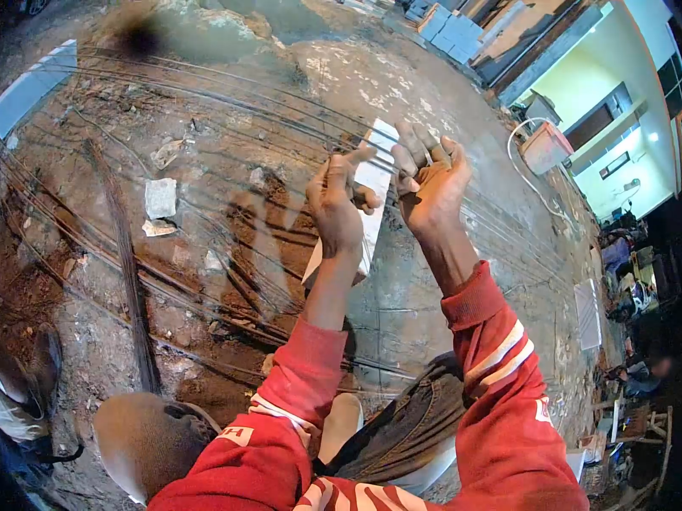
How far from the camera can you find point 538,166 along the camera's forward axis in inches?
93.13

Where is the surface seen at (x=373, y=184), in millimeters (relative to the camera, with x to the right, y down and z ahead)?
(86, -190, 677)

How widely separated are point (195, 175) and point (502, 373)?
2.835 feet

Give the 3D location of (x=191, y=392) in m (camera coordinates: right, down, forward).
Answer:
(-0.348, 0.324, 0.479)

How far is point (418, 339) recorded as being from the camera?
808mm

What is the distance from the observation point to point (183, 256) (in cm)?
60.9

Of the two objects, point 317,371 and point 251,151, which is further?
point 251,151

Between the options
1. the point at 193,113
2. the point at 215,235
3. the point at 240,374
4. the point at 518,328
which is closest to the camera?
the point at 518,328

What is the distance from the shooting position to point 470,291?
0.910ft

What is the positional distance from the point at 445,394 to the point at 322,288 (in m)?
0.232

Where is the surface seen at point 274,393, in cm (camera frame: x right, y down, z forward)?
(-8.5, 17.8, 29.5)

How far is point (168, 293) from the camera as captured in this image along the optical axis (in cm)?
53.9

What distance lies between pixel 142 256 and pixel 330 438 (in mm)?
666

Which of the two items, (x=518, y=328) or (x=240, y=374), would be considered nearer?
(x=518, y=328)

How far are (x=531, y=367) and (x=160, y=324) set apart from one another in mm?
717

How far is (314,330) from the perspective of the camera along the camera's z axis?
1.002ft

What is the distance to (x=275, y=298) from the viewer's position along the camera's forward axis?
2.204ft

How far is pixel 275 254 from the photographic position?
72.8 centimetres

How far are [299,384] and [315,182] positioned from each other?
0.246 m

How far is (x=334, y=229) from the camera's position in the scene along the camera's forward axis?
27.5cm

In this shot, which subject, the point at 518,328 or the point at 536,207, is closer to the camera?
the point at 518,328

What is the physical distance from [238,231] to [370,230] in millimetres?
368

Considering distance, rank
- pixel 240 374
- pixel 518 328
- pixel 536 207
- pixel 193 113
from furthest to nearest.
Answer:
1. pixel 536 207
2. pixel 193 113
3. pixel 240 374
4. pixel 518 328
